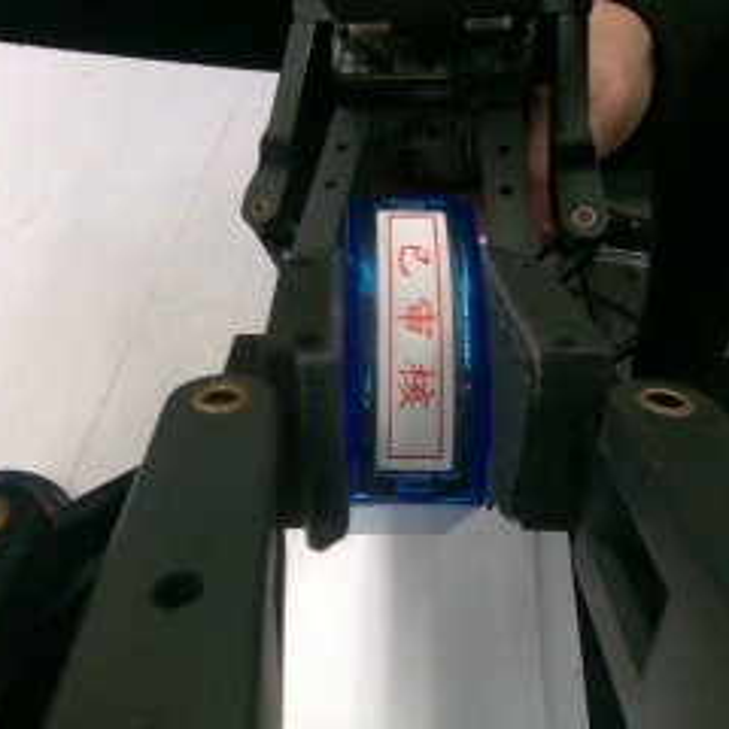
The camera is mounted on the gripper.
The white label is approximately 12 mm in width.
